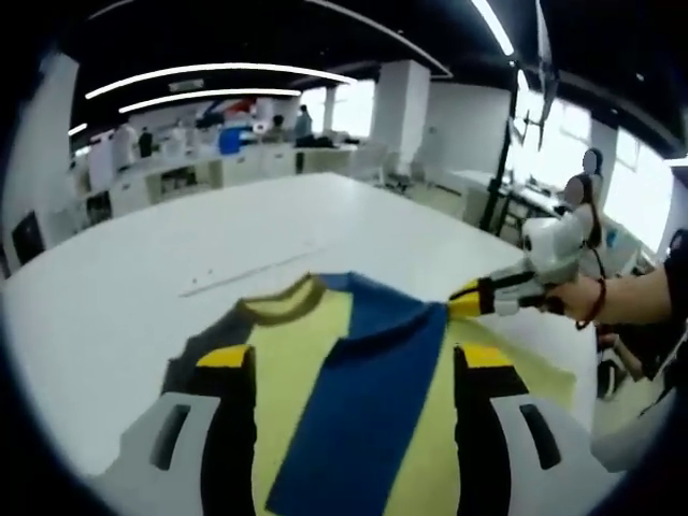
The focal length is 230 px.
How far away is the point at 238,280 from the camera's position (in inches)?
12.87

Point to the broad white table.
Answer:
(129,289)

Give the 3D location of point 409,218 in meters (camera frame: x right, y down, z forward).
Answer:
(0.161, -0.096, 0.628)

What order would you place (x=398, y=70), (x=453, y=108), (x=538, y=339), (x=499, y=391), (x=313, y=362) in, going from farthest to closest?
1. (x=453, y=108)
2. (x=398, y=70)
3. (x=538, y=339)
4. (x=313, y=362)
5. (x=499, y=391)

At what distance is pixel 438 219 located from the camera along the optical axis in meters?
0.652

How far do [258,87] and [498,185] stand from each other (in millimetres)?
6613

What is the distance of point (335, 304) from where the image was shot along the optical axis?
302mm

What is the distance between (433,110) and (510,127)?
4.504m

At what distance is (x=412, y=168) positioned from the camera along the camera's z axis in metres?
3.272

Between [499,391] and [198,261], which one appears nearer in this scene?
[499,391]

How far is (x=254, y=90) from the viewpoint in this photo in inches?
180.99

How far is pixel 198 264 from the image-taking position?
34.3cm

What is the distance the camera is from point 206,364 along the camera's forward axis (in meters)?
0.079

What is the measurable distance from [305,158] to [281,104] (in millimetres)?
3274

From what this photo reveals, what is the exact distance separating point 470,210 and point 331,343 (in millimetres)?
2159

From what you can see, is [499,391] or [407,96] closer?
[499,391]

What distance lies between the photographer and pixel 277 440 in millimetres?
139

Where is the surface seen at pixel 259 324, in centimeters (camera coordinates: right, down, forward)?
(-11.4, 8.8, 25.6)
